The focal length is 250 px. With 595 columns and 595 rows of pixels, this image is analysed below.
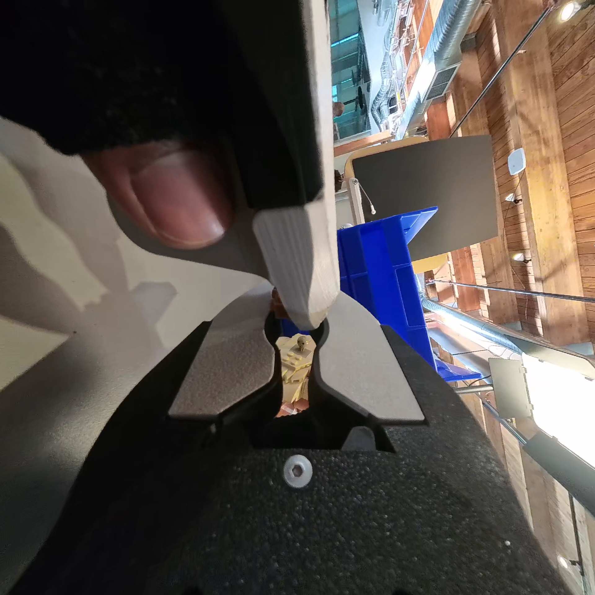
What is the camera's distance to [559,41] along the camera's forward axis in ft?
8.331

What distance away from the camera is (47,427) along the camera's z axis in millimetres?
82

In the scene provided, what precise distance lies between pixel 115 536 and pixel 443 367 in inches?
14.58

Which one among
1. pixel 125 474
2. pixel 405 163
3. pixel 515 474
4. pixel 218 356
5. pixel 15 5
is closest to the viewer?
pixel 15 5

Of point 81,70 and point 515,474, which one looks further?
point 515,474

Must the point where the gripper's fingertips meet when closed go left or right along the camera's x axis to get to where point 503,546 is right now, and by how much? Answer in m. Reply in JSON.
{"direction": "right", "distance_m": 0.035}

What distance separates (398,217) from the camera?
30.8 cm

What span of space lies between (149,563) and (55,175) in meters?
0.131

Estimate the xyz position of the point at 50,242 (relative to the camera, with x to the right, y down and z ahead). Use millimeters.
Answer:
(-92, -21, 93)

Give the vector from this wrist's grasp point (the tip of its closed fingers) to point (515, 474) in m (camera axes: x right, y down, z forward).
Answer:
(4.066, 3.301, 4.504)

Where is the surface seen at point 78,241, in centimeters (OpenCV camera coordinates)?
(-9.0, -2.3, 10.3)

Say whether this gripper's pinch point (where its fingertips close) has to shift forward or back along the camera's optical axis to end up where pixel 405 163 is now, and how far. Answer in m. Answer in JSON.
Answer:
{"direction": "forward", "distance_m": 0.489}

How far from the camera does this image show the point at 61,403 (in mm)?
87

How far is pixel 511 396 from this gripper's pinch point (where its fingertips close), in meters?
0.861

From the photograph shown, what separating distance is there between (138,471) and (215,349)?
36mm

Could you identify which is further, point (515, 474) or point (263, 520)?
point (515, 474)

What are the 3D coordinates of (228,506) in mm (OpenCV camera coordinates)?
(-12, 38, 45)

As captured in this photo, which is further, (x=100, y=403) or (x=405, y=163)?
(x=405, y=163)

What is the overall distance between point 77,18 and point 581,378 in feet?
2.619

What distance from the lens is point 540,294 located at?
107.80 inches

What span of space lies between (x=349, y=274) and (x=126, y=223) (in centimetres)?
27.4

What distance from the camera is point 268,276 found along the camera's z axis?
0.069 m

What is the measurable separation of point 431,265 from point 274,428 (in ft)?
2.365

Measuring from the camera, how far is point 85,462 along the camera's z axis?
54mm

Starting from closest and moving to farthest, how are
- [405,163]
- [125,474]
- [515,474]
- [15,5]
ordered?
[15,5] < [125,474] < [405,163] < [515,474]

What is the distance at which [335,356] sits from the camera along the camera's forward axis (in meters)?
0.081

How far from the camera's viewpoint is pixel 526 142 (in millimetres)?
2798
